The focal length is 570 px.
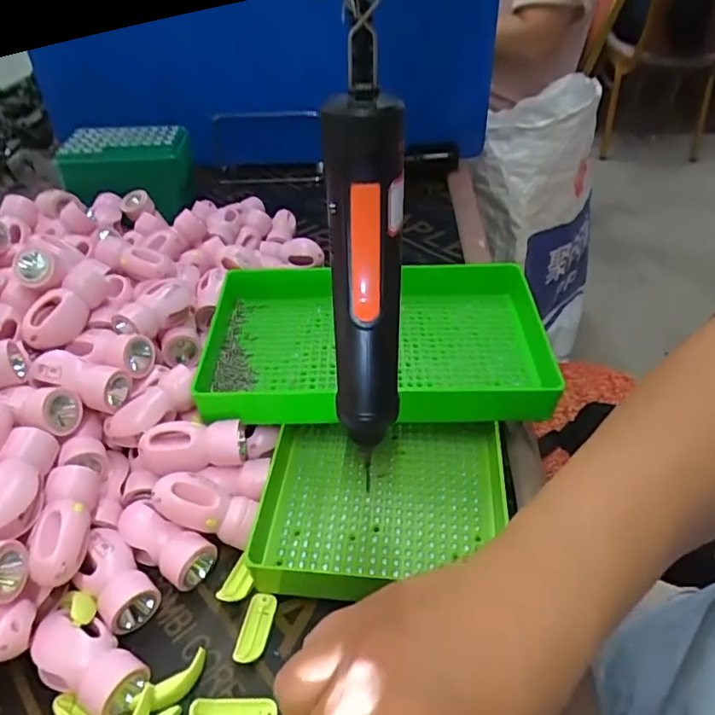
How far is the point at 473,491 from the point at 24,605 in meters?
0.27

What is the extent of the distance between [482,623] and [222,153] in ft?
2.54

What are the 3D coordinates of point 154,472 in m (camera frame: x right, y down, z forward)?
(-0.133, 0.075, 0.373)

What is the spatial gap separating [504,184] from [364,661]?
2.941 feet

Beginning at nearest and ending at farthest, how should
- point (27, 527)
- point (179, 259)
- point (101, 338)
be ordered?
point (27, 527)
point (101, 338)
point (179, 259)

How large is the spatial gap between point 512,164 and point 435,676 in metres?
0.89

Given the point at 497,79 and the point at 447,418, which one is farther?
the point at 497,79

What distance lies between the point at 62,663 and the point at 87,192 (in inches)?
19.19

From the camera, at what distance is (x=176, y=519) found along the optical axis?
0.34 metres

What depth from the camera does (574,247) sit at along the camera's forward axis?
3.634 ft

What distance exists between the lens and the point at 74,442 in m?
0.36

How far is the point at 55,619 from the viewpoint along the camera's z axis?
0.996 feet

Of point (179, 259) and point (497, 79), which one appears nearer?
point (179, 259)

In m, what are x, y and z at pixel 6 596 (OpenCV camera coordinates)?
(-0.174, 0.119, 0.283)

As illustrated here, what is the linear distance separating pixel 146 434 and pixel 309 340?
0.467 feet

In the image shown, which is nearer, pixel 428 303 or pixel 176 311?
pixel 176 311

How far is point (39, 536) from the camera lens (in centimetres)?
31.0

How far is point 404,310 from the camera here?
1.567 feet

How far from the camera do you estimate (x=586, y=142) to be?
985mm

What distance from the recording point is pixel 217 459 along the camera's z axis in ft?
1.22

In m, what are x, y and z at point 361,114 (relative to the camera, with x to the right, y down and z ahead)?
(0.001, -0.091, 0.213)

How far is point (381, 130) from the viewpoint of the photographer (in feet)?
0.72

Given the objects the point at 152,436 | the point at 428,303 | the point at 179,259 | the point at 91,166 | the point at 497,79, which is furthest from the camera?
the point at 497,79
